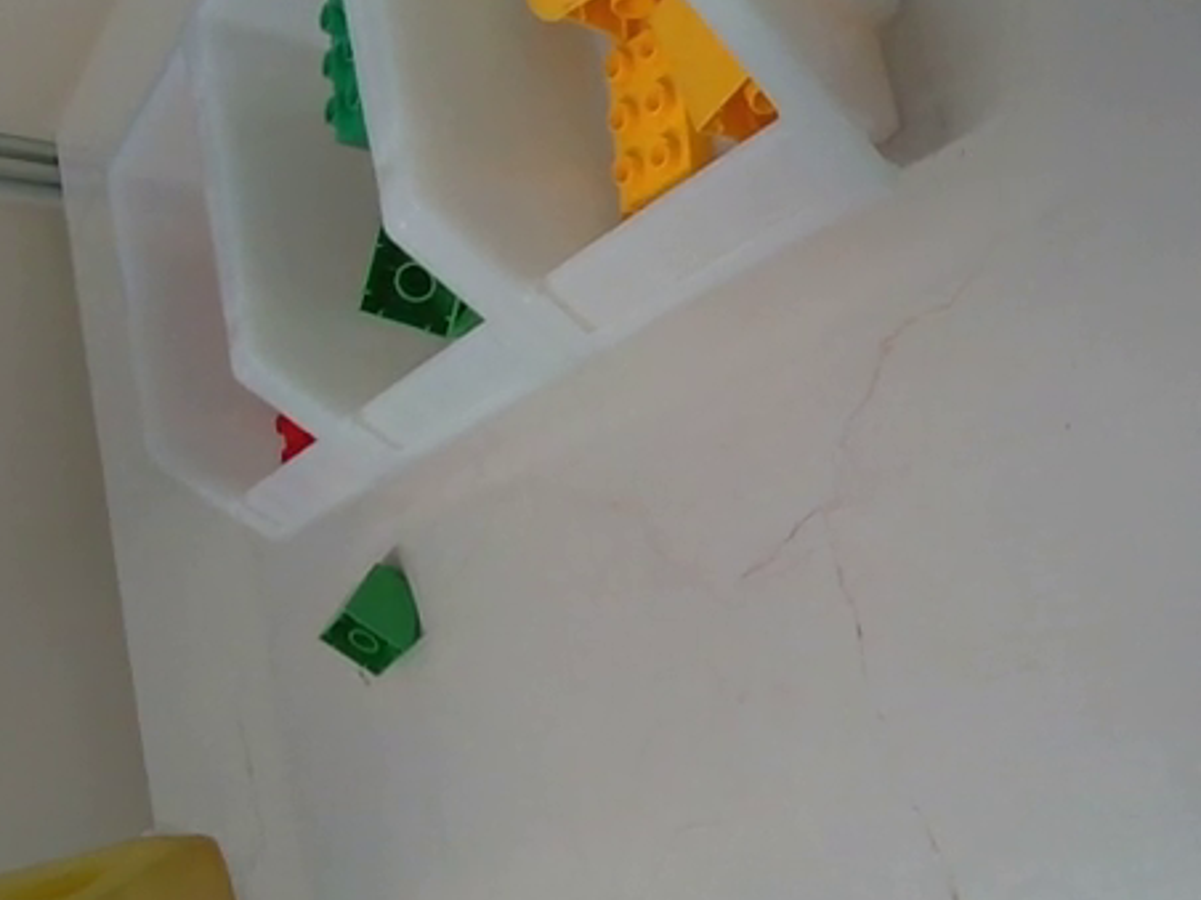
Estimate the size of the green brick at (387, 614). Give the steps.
Real size ~ 4.1 cm
Endpoints: (354, 660), (409, 585)
Apparent size = sqrt((409 - 354)**2 + (660 - 585)**2) = 93 px
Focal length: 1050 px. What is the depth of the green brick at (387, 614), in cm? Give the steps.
Depth = focal length * real size / apparent size = 1050 * 4.1 / 93 = 46.3 cm
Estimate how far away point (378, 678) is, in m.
0.478
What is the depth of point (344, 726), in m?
0.507
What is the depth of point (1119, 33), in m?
0.220
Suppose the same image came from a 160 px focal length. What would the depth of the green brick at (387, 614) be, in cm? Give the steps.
Depth = focal length * real size / apparent size = 160 * 4.1 / 93 = 7.1 cm
